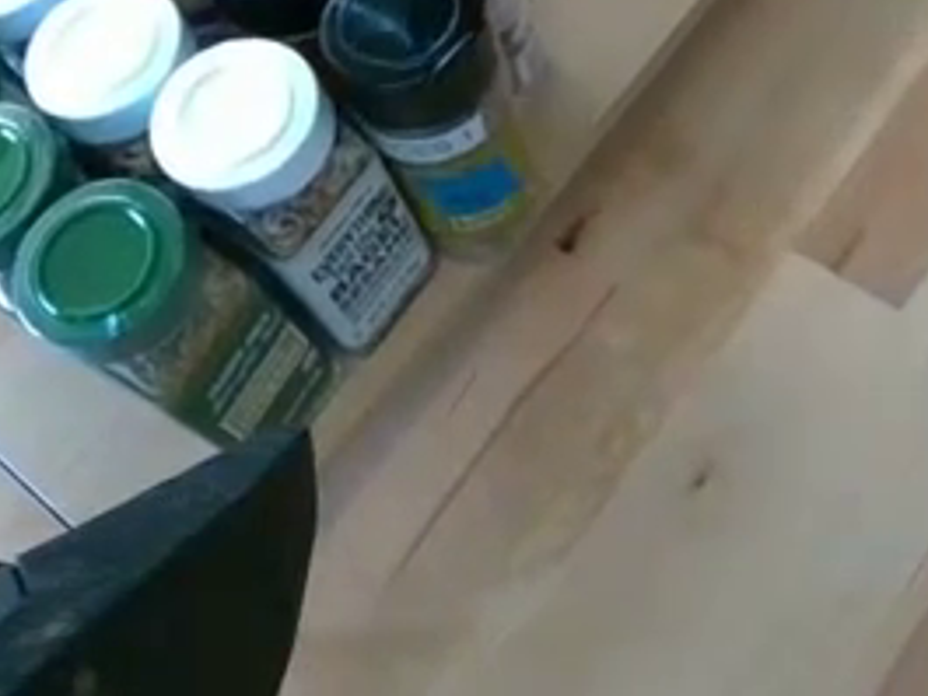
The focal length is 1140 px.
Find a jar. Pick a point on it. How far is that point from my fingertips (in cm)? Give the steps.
Where the fingertips would meet: at (644, 476), depth ≈ 11.0 cm
Jar: at (257, 148), depth ≈ 27.7 cm
Ahead = object depth - fingertip depth = 27.7 - 11.0 = 16.7 cm
Right of the fingertips ≈ -7.9 cm
Down from the fingertips ≈ -5.1 cm
Total distance = √(ahead² + right² + down²) = √(16.7² + (-7.9)² + (-5.1)²) = 19.2 cm
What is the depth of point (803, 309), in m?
0.397
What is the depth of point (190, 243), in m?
0.272
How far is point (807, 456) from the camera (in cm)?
37.6
